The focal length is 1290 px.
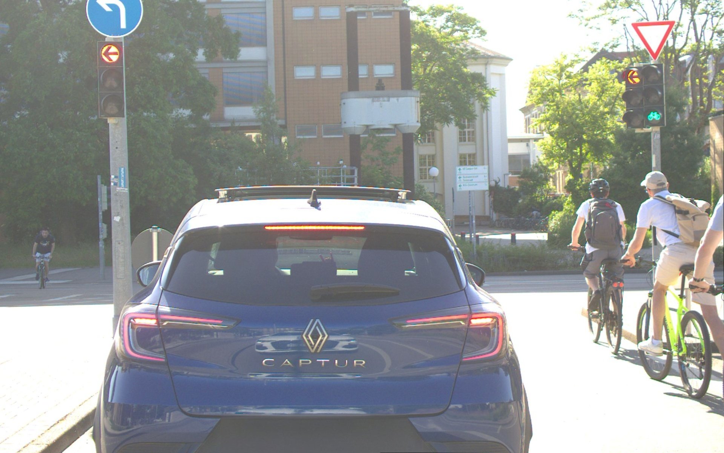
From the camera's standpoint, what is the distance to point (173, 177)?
53425 millimetres

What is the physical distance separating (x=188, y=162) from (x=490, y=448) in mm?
50349

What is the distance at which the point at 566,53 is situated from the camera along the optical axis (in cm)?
7926

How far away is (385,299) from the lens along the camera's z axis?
4.96 m

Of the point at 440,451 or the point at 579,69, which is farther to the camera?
the point at 579,69

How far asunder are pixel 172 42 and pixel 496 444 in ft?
170

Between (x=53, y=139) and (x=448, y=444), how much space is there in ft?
158

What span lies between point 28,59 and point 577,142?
39.1 meters

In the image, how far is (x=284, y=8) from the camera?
79.4 meters

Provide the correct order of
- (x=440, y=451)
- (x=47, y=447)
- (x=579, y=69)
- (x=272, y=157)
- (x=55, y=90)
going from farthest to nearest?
(x=579, y=69), (x=55, y=90), (x=272, y=157), (x=47, y=447), (x=440, y=451)

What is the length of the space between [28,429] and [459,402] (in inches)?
165

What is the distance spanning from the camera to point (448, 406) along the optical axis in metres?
4.88

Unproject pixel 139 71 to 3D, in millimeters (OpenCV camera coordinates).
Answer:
(-9254, -6273, 54266)

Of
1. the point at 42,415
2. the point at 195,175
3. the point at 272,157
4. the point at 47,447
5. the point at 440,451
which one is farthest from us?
the point at 195,175

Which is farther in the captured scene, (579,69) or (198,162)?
(579,69)

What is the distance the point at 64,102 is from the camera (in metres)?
52.8

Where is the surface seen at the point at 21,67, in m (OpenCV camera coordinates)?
(-13.37, -6.05, 51.12)

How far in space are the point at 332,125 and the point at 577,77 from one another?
15.3 m

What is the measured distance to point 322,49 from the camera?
79.5 m

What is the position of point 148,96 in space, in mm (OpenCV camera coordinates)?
(-8685, -5139, 53164)

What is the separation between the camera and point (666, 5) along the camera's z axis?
69.5m

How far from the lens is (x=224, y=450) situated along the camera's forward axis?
482 cm

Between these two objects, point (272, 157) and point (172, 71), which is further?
point (172, 71)
